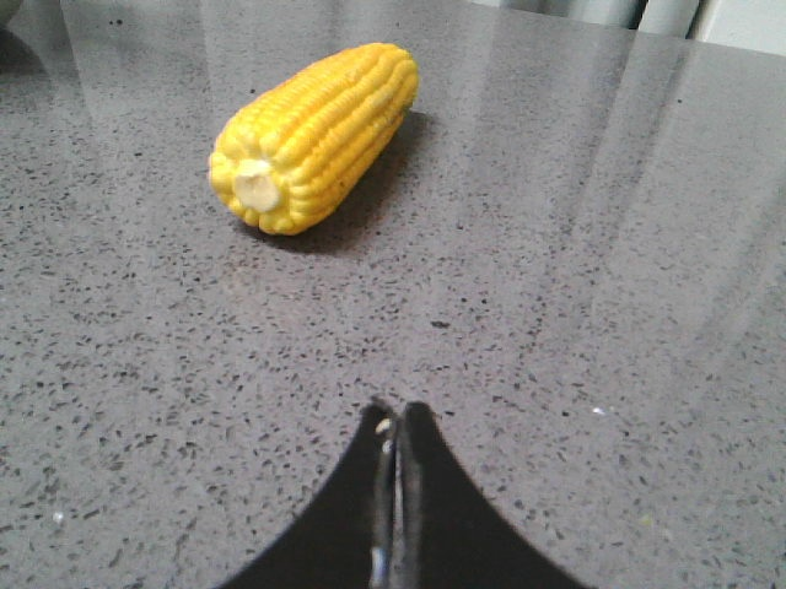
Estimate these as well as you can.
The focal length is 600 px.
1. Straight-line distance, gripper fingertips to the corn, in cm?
12.2 cm
